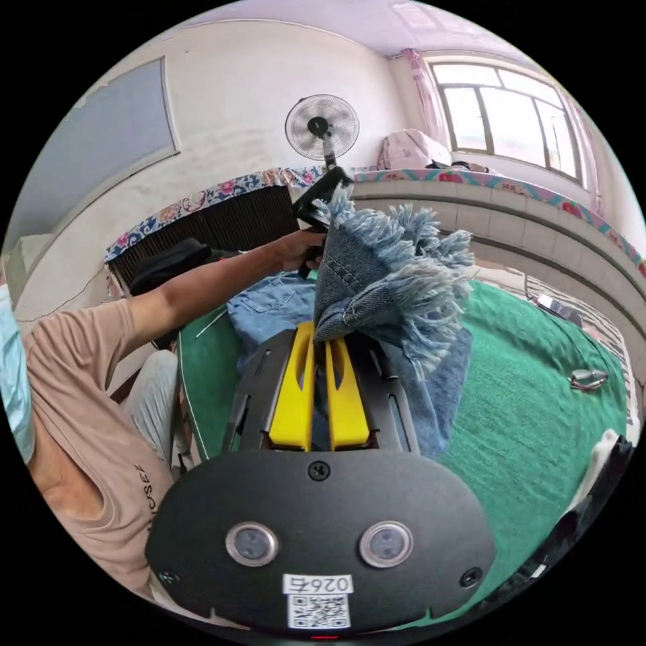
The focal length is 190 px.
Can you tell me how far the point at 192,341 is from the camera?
22.95 inches

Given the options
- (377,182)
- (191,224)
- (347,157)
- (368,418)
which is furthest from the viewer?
(347,157)

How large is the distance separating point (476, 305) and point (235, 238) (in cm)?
150.7

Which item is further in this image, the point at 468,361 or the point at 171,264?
the point at 171,264

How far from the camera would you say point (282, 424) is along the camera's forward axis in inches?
2.52

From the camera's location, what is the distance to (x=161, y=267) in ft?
1.939

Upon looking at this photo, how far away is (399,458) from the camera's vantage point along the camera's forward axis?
0.150ft

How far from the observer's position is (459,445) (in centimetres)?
21.4

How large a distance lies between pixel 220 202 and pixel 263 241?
47.0 centimetres

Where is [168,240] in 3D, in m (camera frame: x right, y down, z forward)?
(-1.062, -0.584, 0.945)

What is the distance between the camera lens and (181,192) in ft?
2.995

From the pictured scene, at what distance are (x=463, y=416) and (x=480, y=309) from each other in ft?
1.000

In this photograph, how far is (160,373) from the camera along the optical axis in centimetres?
43.7

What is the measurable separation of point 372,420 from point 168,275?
89.0cm

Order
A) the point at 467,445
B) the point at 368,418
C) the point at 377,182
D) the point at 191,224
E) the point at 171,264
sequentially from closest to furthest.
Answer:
the point at 368,418 < the point at 467,445 < the point at 171,264 < the point at 191,224 < the point at 377,182

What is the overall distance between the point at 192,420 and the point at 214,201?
1374 millimetres

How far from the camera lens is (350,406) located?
2.74 inches

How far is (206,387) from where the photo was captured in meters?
0.412

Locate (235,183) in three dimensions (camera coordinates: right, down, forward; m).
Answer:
(-0.646, -1.036, 1.047)

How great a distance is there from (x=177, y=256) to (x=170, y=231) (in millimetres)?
568

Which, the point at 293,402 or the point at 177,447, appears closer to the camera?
the point at 293,402

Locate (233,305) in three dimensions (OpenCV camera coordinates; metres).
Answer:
(-0.312, -0.073, 0.600)

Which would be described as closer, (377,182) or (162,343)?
(162,343)
